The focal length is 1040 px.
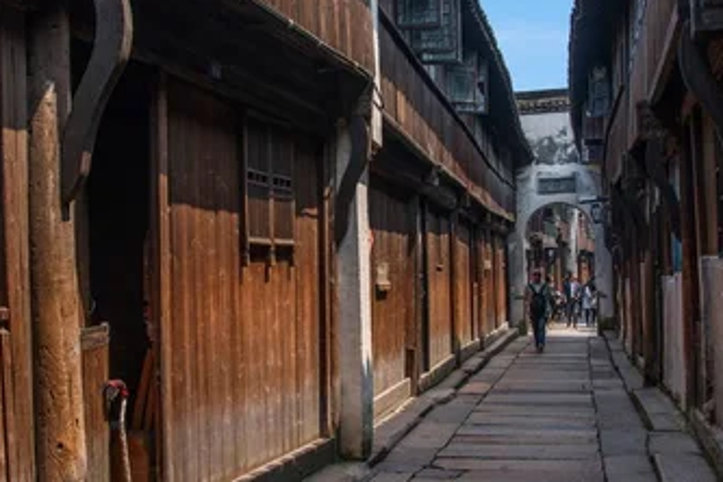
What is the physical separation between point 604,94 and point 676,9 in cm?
1557

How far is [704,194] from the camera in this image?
955 centimetres

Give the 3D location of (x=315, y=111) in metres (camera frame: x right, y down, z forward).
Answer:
(-0.39, -1.09, 8.80)

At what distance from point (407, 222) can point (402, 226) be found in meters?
0.32

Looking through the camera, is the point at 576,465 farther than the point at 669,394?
No

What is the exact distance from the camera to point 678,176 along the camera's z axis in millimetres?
11159

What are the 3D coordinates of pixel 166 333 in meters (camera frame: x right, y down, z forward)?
(-1.14, 0.54, 5.98)

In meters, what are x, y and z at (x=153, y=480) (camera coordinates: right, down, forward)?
(-1.20, 1.38, 5.90)

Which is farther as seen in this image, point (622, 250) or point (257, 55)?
point (622, 250)

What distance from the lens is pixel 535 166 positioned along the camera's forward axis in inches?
1276

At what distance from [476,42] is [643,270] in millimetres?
4946

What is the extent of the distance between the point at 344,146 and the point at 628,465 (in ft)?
12.1

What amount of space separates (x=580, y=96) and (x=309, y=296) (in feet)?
58.6

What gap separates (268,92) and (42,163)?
10.7 feet

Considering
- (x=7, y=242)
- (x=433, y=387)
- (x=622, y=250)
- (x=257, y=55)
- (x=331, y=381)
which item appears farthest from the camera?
(x=622, y=250)

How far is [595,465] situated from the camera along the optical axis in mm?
9215

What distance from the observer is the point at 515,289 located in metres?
31.6

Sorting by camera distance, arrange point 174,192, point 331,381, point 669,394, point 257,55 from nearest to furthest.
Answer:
point 174,192 < point 257,55 < point 331,381 < point 669,394

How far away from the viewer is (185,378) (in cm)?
624

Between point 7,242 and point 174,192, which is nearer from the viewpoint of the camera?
point 7,242

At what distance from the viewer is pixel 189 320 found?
20.8 ft

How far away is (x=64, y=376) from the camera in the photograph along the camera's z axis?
15.1ft

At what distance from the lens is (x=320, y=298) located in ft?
29.4
